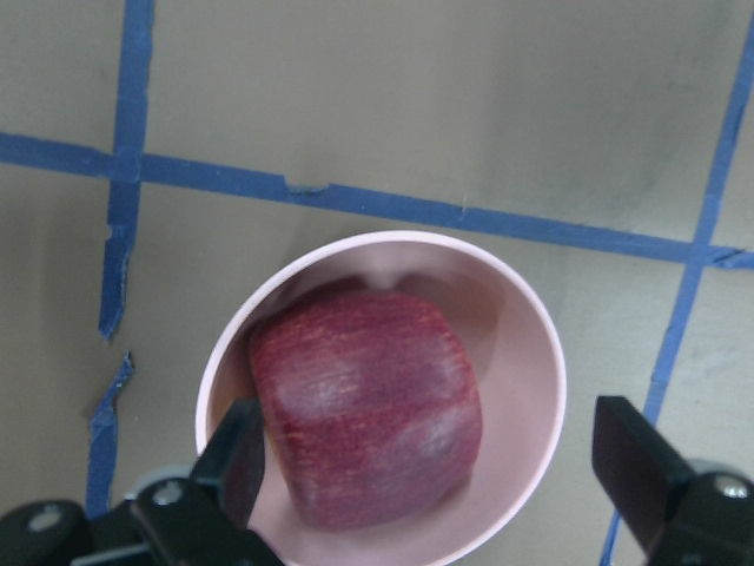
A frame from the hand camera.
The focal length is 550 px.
how should the end effector move to reach the apple, relative to itself

The three-part move needed to put the fingertips on the apple is 0.7 inches to the left, 0.2 inches up and 0.5 inches forward.

Report the horizontal and vertical correction that brings the gripper in line with the bowl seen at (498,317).

Getting the TCP in line with the bowl takes 1.2 inches to the right and 0.5 inches up.

How much more must the gripper move forward for its fingers to be level with the bowl?

Along the gripper's pointing direction, the bowl lies ahead of the fingertips by 2.2 inches.

